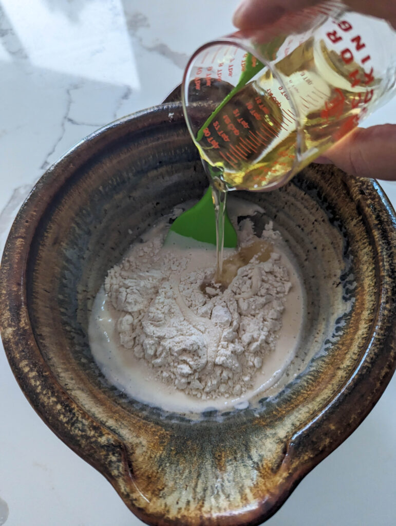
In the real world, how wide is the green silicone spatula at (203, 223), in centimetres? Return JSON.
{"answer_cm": 4.7}
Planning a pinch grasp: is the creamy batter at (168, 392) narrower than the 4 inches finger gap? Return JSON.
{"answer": false}
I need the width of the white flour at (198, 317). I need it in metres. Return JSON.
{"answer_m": 0.133}
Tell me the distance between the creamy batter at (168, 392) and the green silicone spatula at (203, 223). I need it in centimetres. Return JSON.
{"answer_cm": 13.2}
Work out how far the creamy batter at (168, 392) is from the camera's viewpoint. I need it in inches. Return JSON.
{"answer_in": 15.6}
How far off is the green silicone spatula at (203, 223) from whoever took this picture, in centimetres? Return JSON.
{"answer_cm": 44.0}
